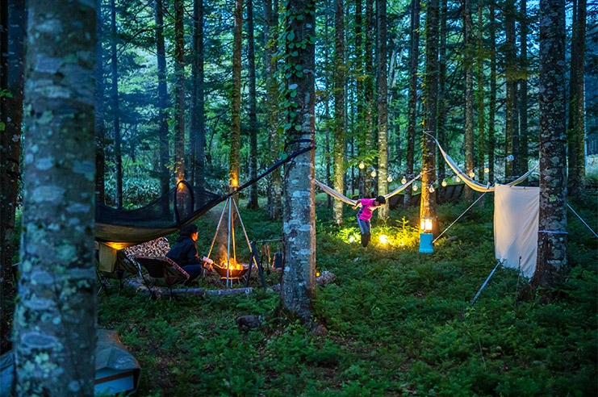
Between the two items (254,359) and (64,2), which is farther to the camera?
(254,359)

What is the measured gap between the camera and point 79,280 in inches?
67.9

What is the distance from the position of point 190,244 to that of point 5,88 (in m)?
3.36

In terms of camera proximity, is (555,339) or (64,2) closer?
(64,2)

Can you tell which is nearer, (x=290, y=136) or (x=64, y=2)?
(x=64, y=2)

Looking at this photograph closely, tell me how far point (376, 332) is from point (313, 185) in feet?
5.79

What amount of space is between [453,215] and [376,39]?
846 cm

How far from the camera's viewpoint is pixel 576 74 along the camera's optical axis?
449 inches

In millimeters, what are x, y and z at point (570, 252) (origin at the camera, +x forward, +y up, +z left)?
(6605, -902, -4571)

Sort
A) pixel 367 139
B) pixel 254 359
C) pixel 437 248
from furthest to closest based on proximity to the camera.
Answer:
pixel 367 139
pixel 437 248
pixel 254 359

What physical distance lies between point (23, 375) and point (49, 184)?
0.85 meters

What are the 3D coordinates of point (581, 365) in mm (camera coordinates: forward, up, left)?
(3340, -1416, -2401)

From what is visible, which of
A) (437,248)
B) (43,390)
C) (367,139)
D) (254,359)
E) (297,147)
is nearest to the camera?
(43,390)

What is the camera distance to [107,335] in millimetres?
3355

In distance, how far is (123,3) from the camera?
1244 centimetres

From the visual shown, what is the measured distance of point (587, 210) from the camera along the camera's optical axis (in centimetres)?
1070

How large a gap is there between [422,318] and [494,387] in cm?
167

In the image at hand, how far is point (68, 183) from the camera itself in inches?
67.5

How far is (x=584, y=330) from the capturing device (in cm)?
399

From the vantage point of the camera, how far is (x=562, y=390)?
294 cm

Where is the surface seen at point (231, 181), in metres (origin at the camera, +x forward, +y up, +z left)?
(8.48, 0.37, 1.46)

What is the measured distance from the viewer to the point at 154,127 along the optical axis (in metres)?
22.0

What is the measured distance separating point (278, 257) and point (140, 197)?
1137cm
